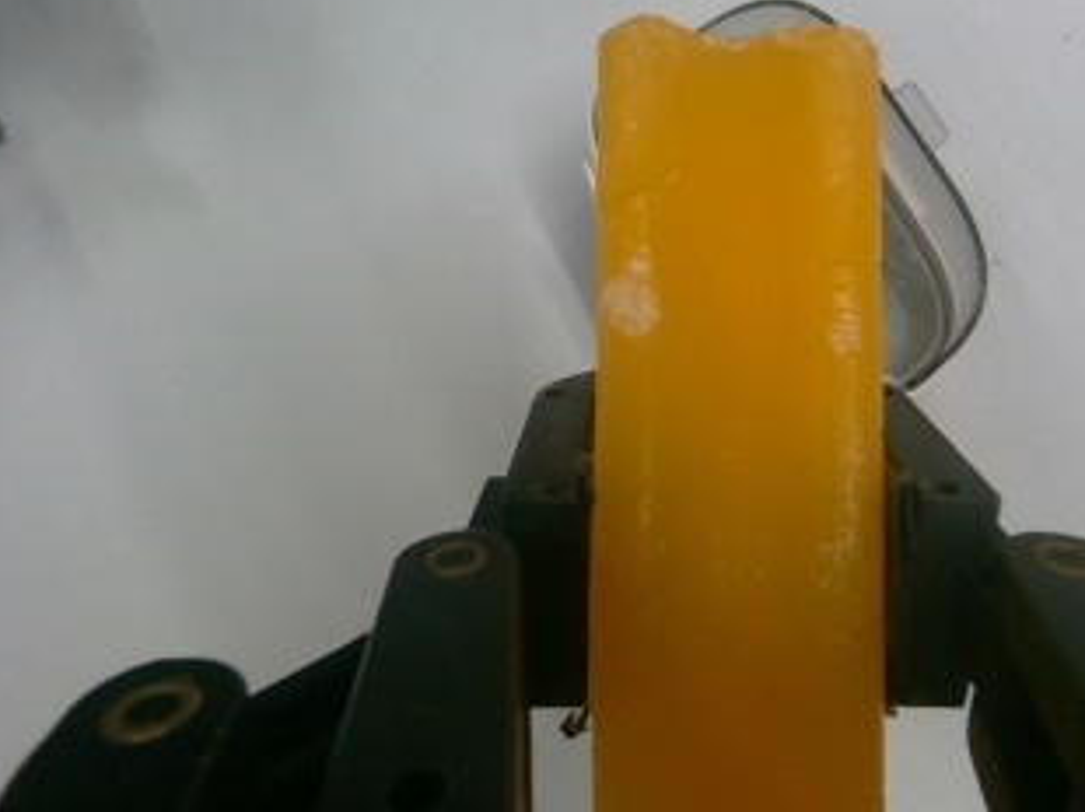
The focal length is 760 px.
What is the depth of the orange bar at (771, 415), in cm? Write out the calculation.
Real span ≈ 2.9 cm
Edge pixels: (595, 414), (879, 417)
Span in the image = √((879 - 595)² + (417 - 414)²) = 284 px
Distance from the camera = focal length × real span / span in the image = 760 × 2.9 / 284 = 7.8 cm
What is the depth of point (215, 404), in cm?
24.8
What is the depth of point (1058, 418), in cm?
25.2
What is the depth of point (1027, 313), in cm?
26.0
